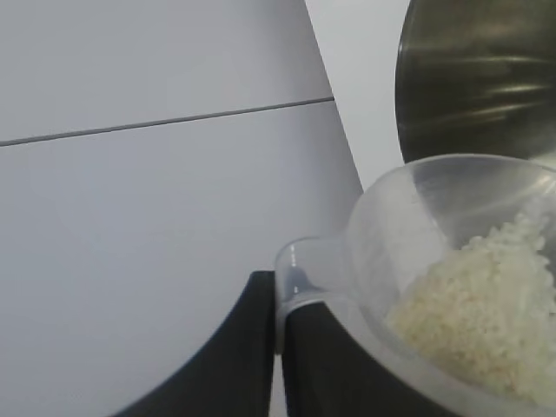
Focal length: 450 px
(1) Depth-wise, which is further back, the spot at pixel (0, 283) or the spot at pixel (117, 96)? Answer in a sentence.
Solution: Of the spot at pixel (0, 283) and the spot at pixel (117, 96), the more distant from the viewpoint is the spot at pixel (117, 96).
(2) How far does the spot at pixel (342, 377) lie from the point of view of this shot? Round it. Answer in a sentence.
Solution: The distance between the lens and the spot at pixel (342, 377) is 7 cm.
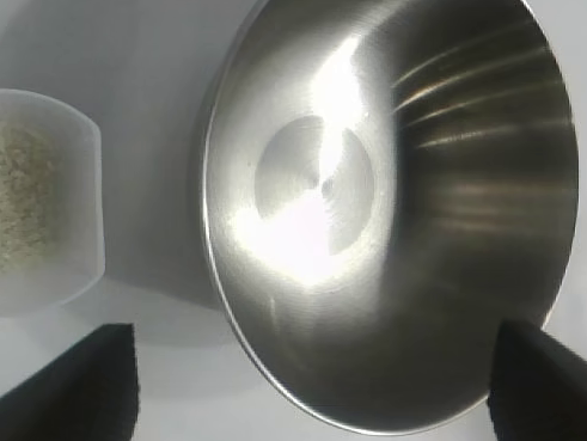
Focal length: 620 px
(3) How far does the spot at pixel (497, 129) lie from the point of view of this shot? Round it. Answer in a sentence.
Solution: The distance between the lens and the spot at pixel (497, 129) is 32 cm.
